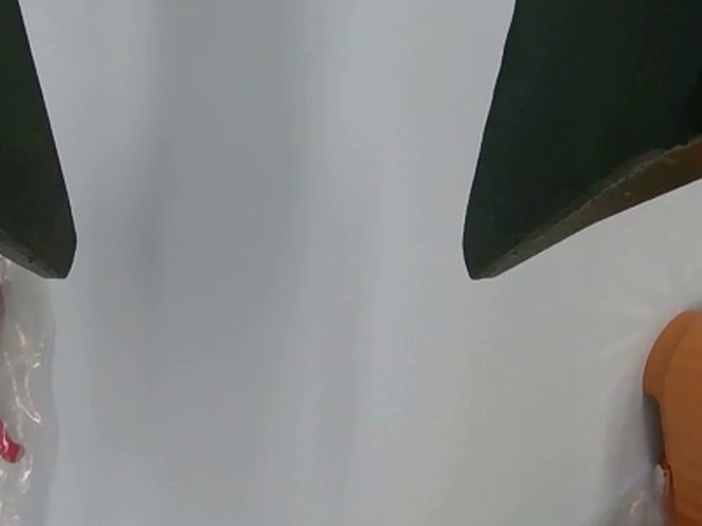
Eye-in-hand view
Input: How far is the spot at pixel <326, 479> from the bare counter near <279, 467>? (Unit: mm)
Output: 33 mm
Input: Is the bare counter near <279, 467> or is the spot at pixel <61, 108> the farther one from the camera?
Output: The bare counter near <279, 467>
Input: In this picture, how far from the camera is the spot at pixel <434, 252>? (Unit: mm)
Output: 432 mm
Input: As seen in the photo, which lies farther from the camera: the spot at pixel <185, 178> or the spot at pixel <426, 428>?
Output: The spot at pixel <426, 428>
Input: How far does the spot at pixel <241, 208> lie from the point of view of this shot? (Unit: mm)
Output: 380 mm
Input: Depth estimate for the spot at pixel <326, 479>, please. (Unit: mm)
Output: 424 mm
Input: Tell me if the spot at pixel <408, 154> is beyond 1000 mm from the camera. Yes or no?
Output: No
